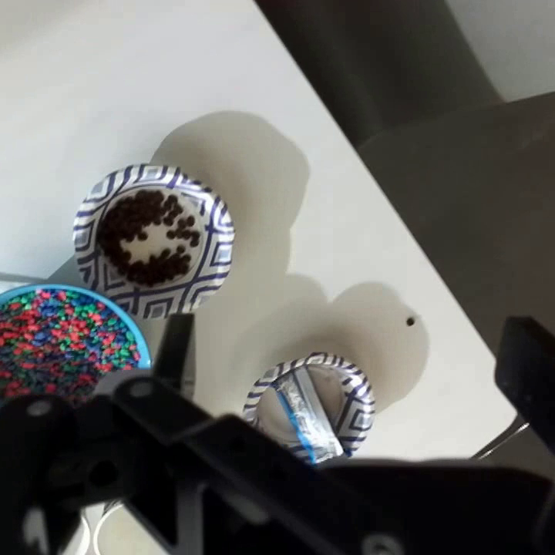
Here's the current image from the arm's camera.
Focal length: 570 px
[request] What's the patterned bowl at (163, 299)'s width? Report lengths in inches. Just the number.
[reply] 5.8
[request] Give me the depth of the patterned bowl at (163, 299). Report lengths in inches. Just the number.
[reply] 22.0
